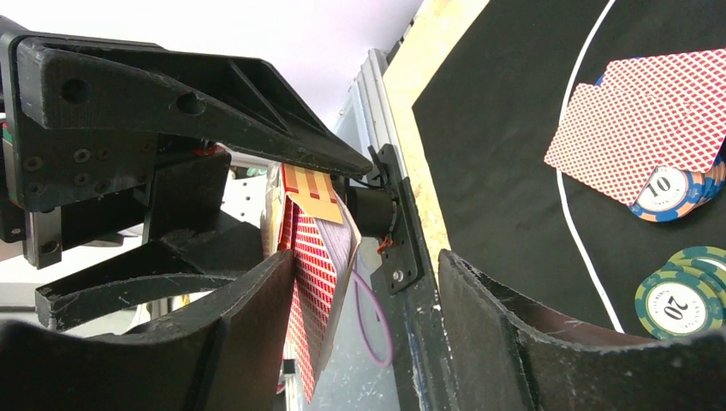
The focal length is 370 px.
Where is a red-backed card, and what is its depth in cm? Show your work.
Pixel: (618, 123)
Edge pixels: (589, 184), (634, 92)
Apparent size = sqrt((634 - 589)^2 + (184 - 92)^2) = 102 px
Real size: about 6.3 cm
Distance = focal length * real size / apparent size = 370 * 6.3 / 102 = 22.9 cm
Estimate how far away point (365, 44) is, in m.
0.609
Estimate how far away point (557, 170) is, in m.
0.286
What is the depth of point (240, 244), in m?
0.201
